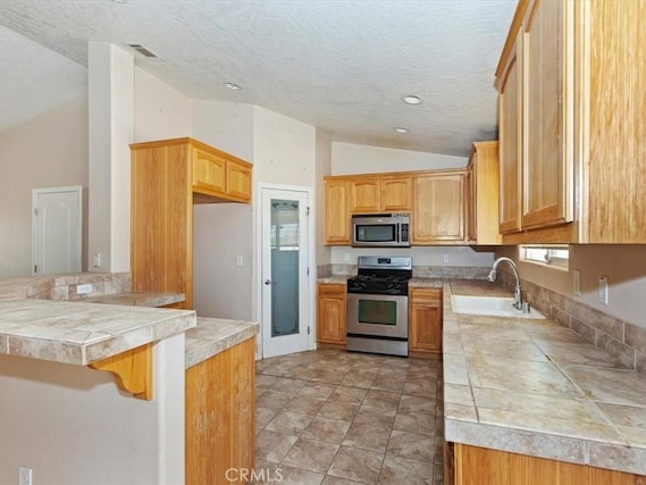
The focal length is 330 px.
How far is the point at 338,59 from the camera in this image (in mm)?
2314

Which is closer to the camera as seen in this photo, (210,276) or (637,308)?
(637,308)

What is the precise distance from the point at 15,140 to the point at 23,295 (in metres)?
3.66

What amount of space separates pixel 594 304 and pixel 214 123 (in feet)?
12.8

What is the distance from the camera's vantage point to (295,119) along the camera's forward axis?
13.4 ft

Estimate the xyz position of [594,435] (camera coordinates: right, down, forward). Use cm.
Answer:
(62, 44, 74)

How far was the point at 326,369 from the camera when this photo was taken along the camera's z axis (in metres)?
3.57

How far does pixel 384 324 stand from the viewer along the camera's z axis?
399 centimetres

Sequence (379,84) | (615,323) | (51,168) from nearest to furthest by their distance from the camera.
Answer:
(615,323) → (379,84) → (51,168)

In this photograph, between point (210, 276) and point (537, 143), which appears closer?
point (537, 143)

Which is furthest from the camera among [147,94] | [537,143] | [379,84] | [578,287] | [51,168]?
[51,168]

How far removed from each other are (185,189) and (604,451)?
2.98 metres

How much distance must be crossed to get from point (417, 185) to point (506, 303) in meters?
2.03

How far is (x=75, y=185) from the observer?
161 inches

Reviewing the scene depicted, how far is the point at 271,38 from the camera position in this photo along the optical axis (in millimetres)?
2254

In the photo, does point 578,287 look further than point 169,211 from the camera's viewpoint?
No

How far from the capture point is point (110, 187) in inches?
117

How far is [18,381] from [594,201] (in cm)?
200

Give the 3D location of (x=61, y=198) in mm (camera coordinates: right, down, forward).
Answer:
(-3188, -541, 4131)

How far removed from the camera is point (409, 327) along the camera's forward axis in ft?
12.8

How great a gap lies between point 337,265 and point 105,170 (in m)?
3.02

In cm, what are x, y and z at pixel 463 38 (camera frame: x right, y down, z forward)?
(77, -112, 179)

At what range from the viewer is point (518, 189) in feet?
4.15
